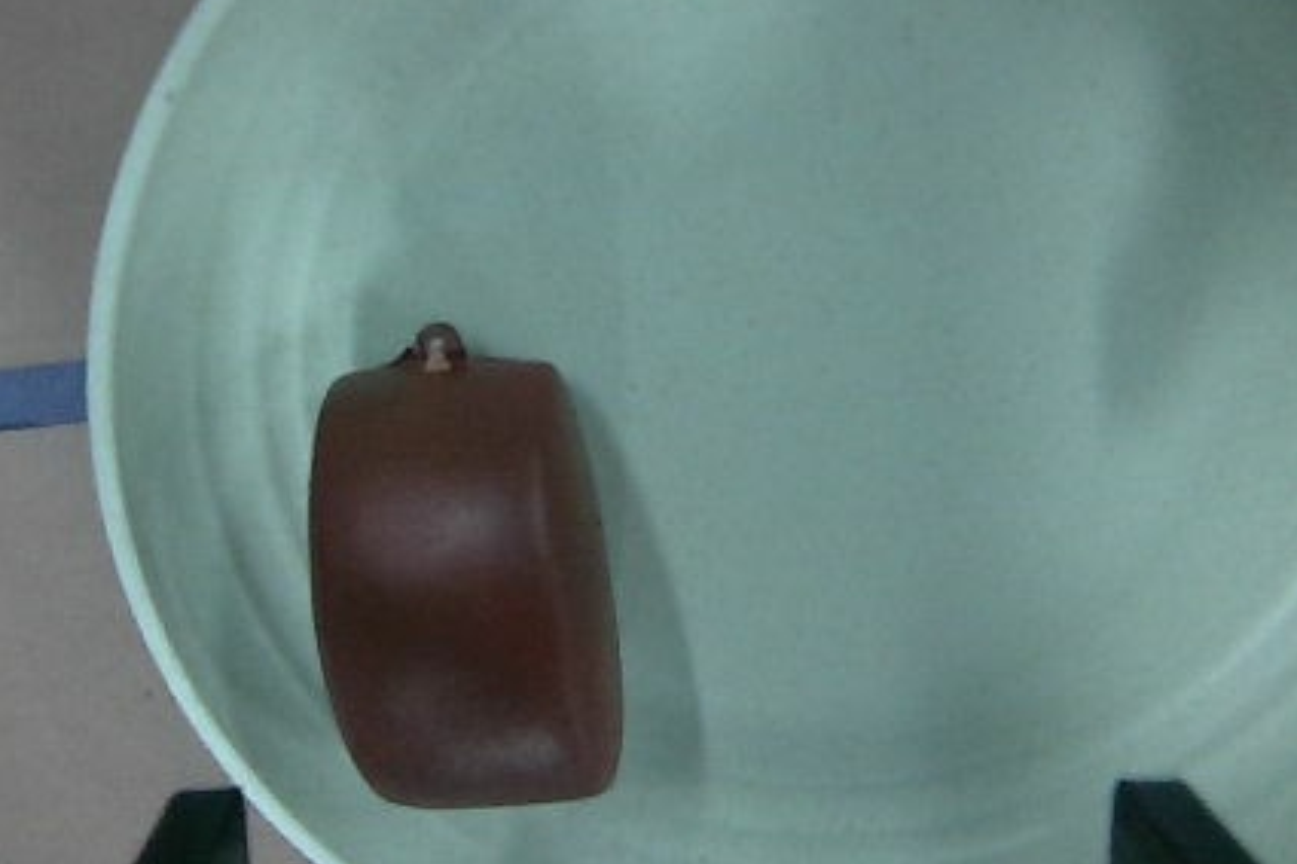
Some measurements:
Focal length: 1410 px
The width across the brown bun works out to 3.7 cm.
The physical length of the brown bun comes to roughly 6.3 cm.
